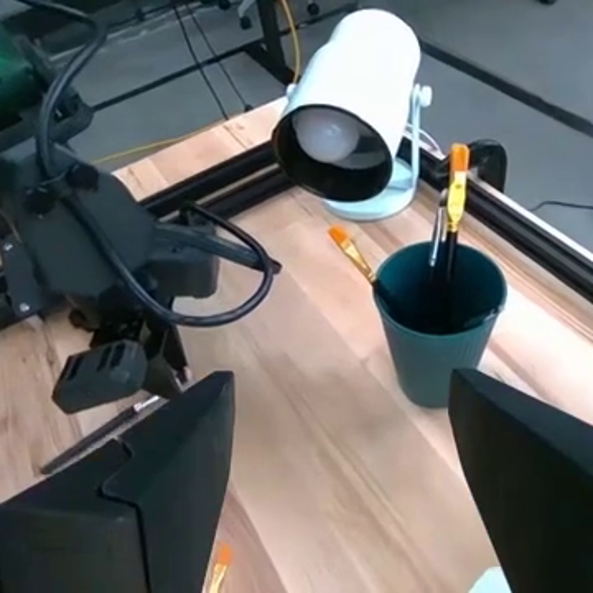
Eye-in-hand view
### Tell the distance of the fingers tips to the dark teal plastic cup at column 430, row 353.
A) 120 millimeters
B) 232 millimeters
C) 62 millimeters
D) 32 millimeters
B)

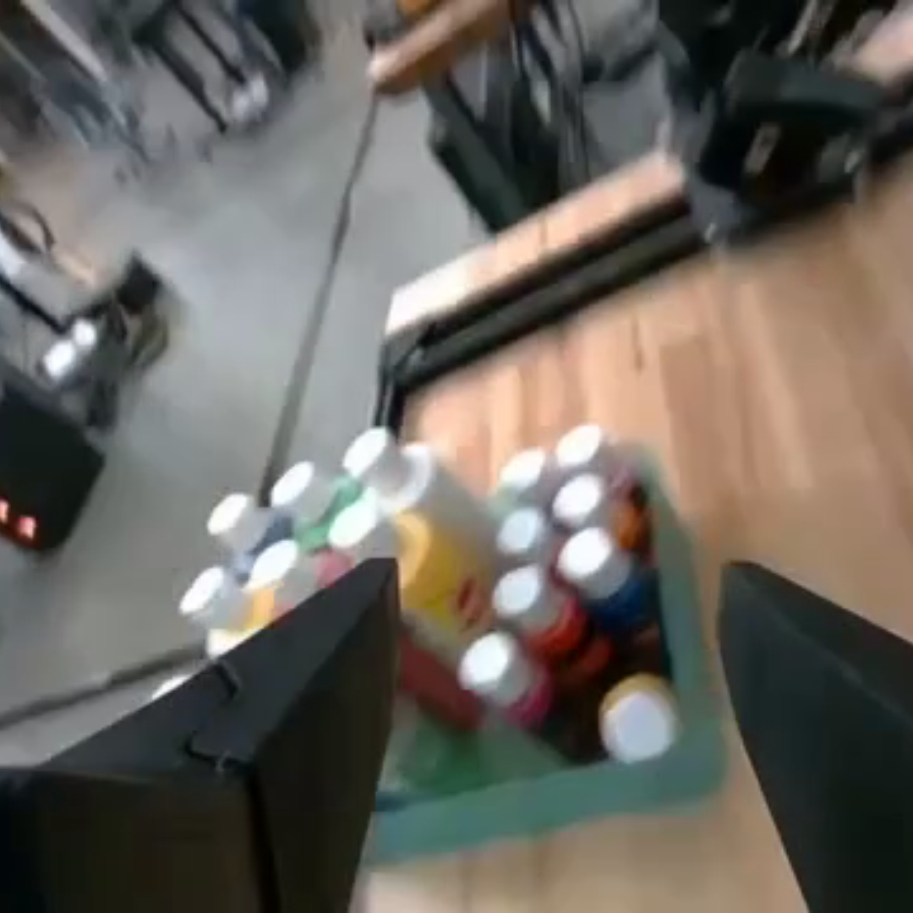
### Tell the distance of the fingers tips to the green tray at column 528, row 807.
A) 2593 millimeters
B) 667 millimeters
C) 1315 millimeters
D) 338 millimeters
D)

